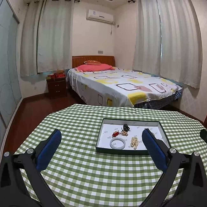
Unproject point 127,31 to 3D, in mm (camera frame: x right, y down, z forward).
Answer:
(673, -1989, 2130)

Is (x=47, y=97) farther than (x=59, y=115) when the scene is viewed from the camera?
Yes

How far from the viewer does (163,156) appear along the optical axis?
0.062m

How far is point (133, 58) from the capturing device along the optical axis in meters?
2.189

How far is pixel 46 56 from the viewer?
72.07 inches

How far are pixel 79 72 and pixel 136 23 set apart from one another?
1.942 meters

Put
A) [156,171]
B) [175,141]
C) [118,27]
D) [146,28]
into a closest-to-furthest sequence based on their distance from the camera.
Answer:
[156,171] < [175,141] < [146,28] < [118,27]

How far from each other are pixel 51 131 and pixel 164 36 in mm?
2265

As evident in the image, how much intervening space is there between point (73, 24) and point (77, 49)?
2.574ft

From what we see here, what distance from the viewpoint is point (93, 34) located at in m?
2.318

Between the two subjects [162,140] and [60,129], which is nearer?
[162,140]

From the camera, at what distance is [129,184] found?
23.2 centimetres

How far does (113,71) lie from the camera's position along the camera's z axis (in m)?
2.139

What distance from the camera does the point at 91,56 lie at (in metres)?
2.527

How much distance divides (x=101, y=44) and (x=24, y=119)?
276.0cm

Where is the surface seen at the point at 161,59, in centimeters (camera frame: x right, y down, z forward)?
(117.8, -89.0, 158.2)

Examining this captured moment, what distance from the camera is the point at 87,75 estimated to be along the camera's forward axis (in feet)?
5.286
